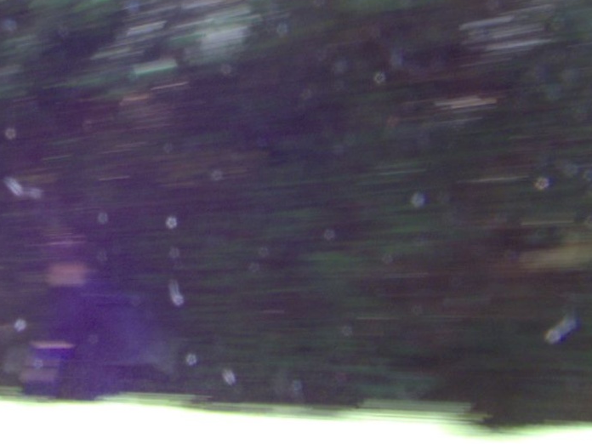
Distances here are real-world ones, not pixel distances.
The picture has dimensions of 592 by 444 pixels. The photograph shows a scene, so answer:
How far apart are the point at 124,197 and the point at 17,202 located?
232 centimetres

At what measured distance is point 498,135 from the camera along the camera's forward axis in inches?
220

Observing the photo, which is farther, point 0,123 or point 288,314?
point 288,314

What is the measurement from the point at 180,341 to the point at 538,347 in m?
2.30

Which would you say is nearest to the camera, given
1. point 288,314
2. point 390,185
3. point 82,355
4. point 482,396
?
point 82,355

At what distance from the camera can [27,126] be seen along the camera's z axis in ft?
20.9

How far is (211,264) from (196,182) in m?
0.66

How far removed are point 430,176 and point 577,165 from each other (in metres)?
0.80

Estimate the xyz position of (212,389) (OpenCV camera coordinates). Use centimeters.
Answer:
(-59, 114, 588)

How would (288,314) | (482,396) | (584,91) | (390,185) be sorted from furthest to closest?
(482,396) → (288,314) → (390,185) → (584,91)

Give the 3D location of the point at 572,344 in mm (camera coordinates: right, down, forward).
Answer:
(1579, 717, 5383)

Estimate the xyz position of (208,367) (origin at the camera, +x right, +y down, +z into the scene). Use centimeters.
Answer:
(-66, 106, 630)

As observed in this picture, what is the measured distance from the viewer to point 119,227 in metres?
6.25

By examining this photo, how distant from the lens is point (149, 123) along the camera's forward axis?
20.4 feet

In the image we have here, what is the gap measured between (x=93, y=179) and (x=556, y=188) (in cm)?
313

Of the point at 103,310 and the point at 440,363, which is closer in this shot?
the point at 103,310

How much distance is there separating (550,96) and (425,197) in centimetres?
87

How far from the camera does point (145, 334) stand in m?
4.98

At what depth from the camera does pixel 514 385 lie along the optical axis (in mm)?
7509

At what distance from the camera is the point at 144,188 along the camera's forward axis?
614 cm

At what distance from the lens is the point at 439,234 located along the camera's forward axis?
5.95 meters

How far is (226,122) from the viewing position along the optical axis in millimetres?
6027
